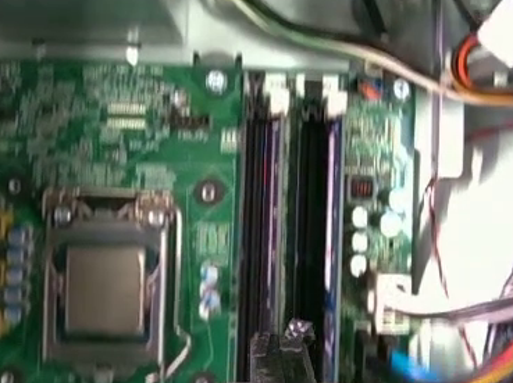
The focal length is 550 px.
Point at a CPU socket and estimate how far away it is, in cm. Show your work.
Pixel: (110, 237)
Endpoints: (107, 370), (111, 190)
Span in the image = √((111 − 107)² + (370 − 190)²) = 180 px
Actual span ≈ 6.9 cm
Distance from the camera = focal length × actual span ÷ span in the image = 550 × 6.9 ÷ 180 = 21.1 cm
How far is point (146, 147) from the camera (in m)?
0.215
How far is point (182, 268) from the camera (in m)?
0.214
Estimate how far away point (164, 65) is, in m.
0.216
